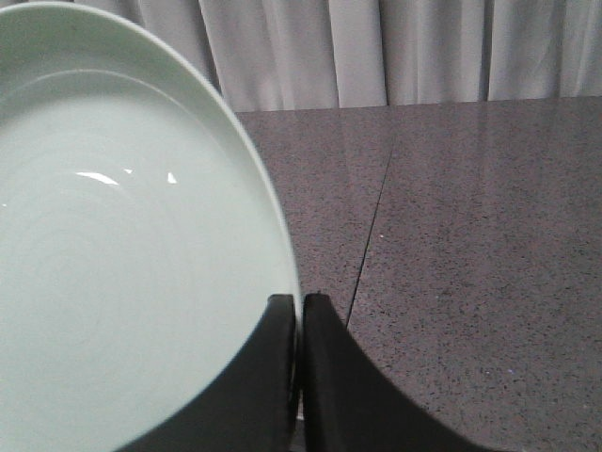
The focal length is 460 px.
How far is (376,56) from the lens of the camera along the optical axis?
822 millimetres

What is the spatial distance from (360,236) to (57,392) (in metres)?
0.402

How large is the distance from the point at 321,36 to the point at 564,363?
667 mm

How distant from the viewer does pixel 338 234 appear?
1.778ft

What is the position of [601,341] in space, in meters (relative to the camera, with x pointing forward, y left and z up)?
(0.370, -0.237, -0.103)

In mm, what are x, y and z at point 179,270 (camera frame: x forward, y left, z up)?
(155, 41, -20)

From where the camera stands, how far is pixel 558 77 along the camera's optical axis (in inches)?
30.91

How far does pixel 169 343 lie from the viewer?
0.155 meters

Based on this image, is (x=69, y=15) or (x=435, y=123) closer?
(x=69, y=15)

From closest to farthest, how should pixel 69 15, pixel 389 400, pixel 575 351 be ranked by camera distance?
pixel 389 400, pixel 69 15, pixel 575 351

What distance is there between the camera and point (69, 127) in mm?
165

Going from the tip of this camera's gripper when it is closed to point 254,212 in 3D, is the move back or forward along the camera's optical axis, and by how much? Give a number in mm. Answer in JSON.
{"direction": "forward", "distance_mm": 30}

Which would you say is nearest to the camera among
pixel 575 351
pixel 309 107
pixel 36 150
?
pixel 36 150

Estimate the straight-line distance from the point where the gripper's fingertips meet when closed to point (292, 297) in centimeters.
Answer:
1.1

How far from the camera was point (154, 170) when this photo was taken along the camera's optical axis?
158mm

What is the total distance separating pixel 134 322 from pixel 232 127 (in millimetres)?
74

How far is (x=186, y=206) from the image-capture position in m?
0.155

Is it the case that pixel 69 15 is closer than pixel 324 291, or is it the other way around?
pixel 69 15

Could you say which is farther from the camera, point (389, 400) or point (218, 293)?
point (218, 293)

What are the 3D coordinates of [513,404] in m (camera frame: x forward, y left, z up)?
(0.337, -0.152, -0.139)

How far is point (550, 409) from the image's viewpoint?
0.330 m

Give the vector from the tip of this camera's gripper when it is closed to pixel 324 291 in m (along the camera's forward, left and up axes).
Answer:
(0.344, -0.024, -0.051)

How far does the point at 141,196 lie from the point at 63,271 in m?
0.040

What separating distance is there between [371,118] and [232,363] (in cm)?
78.1

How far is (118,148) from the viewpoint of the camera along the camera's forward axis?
16.1 centimetres

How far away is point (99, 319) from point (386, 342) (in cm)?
28.8

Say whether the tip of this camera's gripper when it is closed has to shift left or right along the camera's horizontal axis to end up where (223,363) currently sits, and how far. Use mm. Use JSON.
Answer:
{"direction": "left", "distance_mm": 25}
